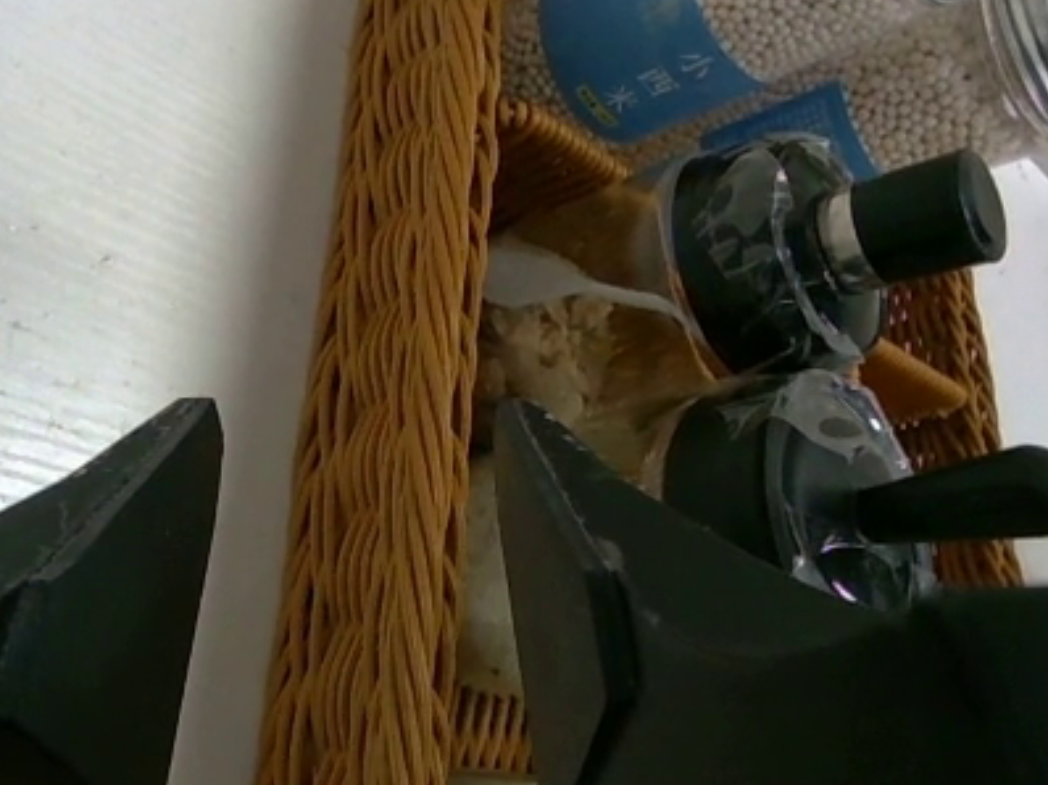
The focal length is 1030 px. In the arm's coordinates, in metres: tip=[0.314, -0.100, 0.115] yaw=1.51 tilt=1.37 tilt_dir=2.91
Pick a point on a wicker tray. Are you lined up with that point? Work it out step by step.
Wicker tray: pixel (443, 159)
Where the gripper would land, going straight down: (56, 535)
Gap right in the picture ≈ 0.055 m
Gap up in the picture ≈ 0.085 m
Picture right, in the arm's axes = (cos(yaw), sin(yaw)) = (cos(1.51), sin(1.51)) = (0.061, 0.998)
Picture up, in the arm's axes = (-sin(yaw), cos(yaw)) = (-0.998, 0.061)
Move = gap right · picture right + gap up · picture up = 0.055 · (0.061, 0.998) + 0.085 · (-0.998, 0.061) = (-0.081, 0.060) m
Target = tip + move = (0.314, -0.100) + (-0.081, 0.060) = (0.233, -0.040) m
Distance to move = √((-0.081)² + 0.060²) = 0.101 m
Lined up (within 0.02 m)? 0.101 ≥ 0.02, so no
